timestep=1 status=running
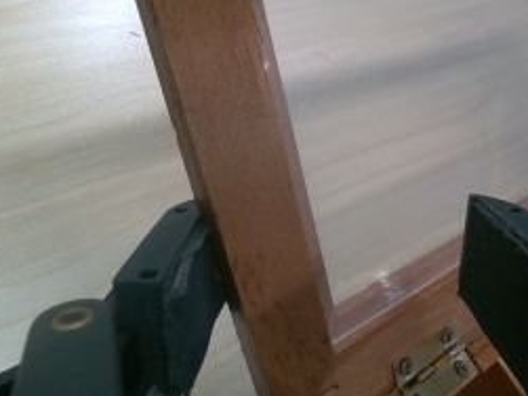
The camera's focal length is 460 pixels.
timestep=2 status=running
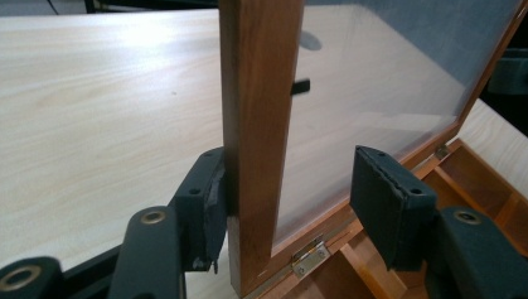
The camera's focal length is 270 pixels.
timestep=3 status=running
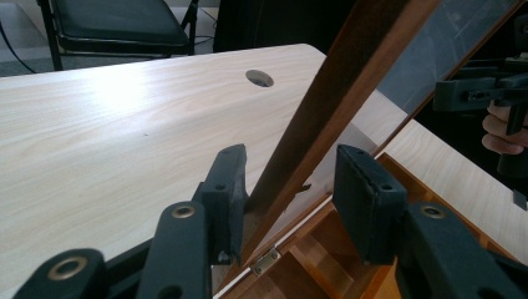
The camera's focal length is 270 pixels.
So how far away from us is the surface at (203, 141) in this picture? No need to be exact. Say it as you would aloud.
Three hundred fourteen millimetres.
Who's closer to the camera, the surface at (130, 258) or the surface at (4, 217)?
The surface at (130, 258).
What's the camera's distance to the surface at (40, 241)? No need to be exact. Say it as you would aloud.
One hundred ninety-four millimetres.
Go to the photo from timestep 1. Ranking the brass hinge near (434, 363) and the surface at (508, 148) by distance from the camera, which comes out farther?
The surface at (508, 148).
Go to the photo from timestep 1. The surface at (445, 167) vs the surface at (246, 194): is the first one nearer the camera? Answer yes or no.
No.
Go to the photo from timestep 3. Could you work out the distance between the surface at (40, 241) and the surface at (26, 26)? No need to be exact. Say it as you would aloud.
One thousand five hundred thirty millimetres.
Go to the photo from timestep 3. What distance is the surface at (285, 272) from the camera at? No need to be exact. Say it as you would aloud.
Two hundred seventeen millimetres.
